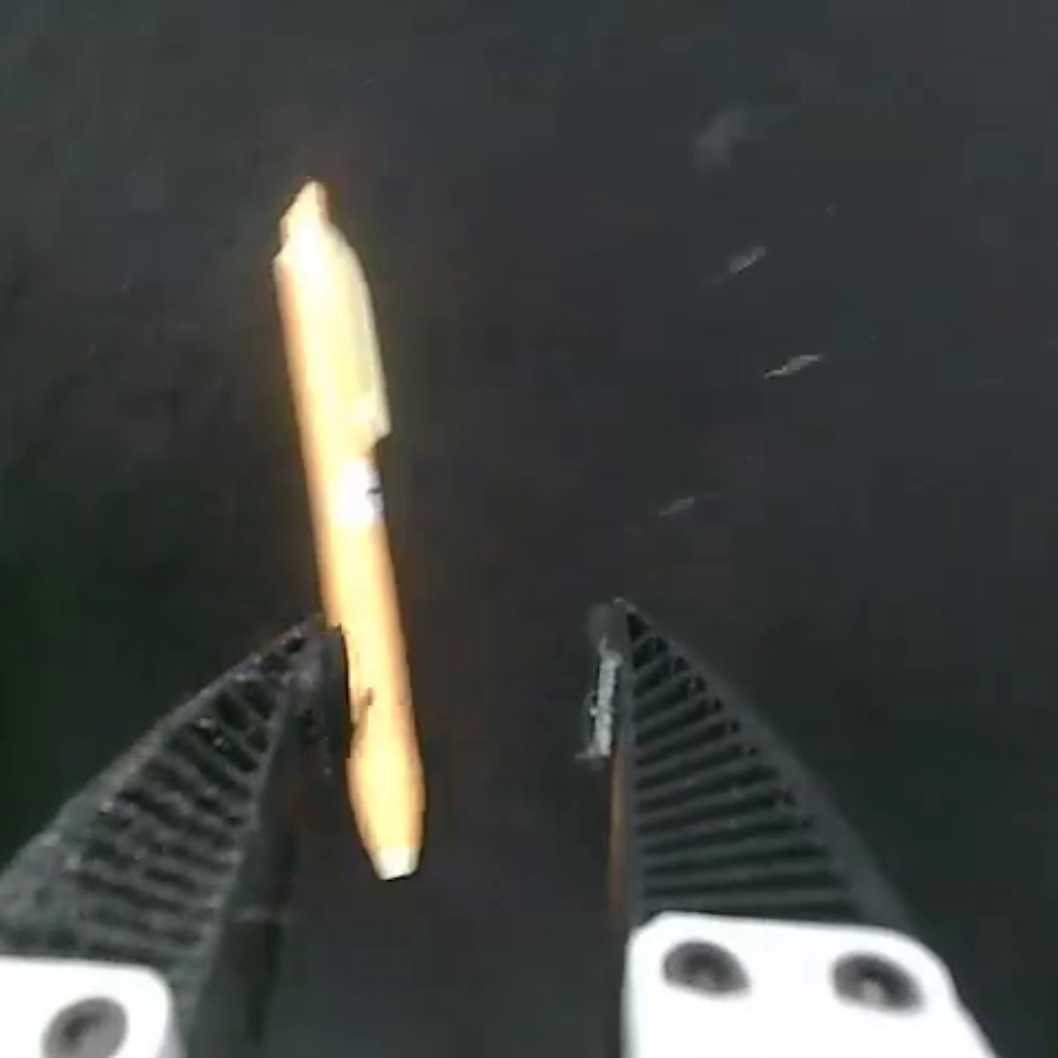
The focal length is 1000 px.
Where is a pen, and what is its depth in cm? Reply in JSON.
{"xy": [342, 532], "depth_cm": 20.6}
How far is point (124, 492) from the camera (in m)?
0.207
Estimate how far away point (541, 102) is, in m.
0.241
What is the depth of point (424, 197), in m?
0.231
